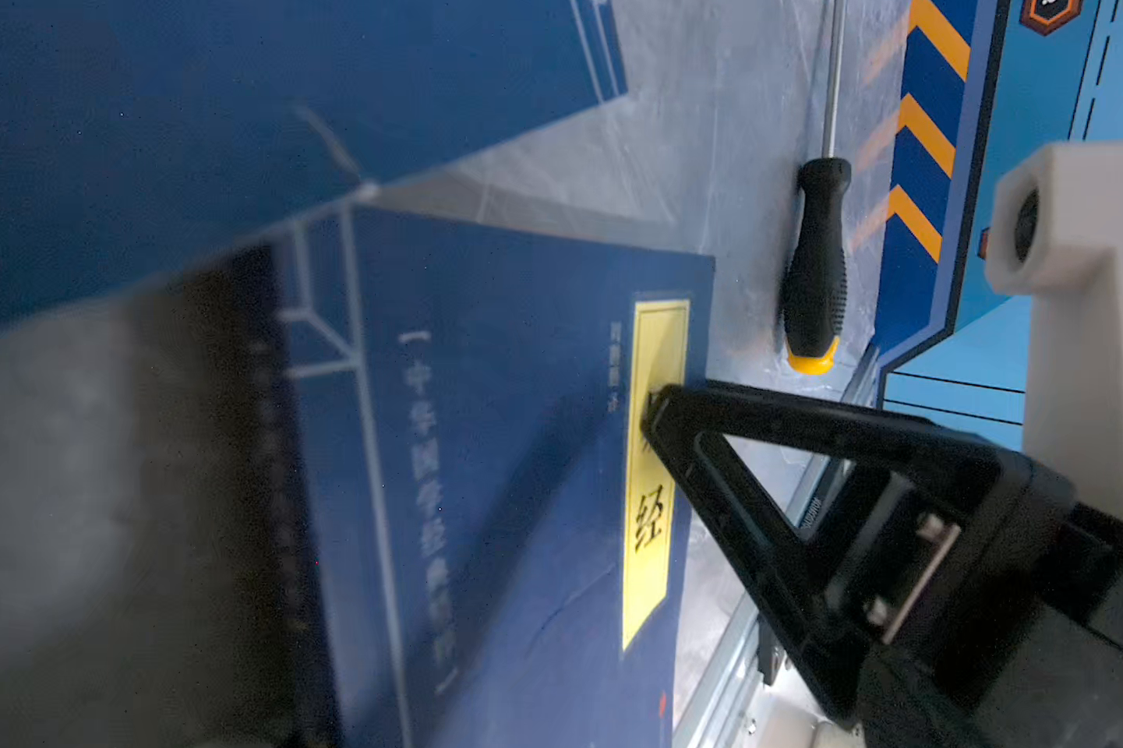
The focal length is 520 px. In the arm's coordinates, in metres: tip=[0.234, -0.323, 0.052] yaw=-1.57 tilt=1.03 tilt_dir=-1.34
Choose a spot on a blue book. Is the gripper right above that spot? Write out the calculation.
Blue book: pixel (462, 718)
Going straight down, the gripper lands at: (517, 624)
Gap right in the image ≈ -0.015 m
Gap up in the image ≈ -0.009 m
Image right, in the arm's axes = (cos(yaw), sin(yaw)) = (cos(-1.57), sin(-1.57)) = (0.001, -1.000)
Image up, in the arm's axes = (-sin(yaw), cos(yaw)) = (1.000, 0.001)
Move = gap right × image right + gap up × image up = -0.015 × (0.001, -1.000) + (-0.009) × (1.000, 0.001) = (-0.009, 0.015) m
Goal = tip + move = (0.234, -0.323) + (-0.009, 0.015) = (0.225, -0.308) m
Length of the move = √((-0.009)² + 0.015²) = 0.017 m
Lined up (within 0.02 m)? 0.017 < 0.02, so yes
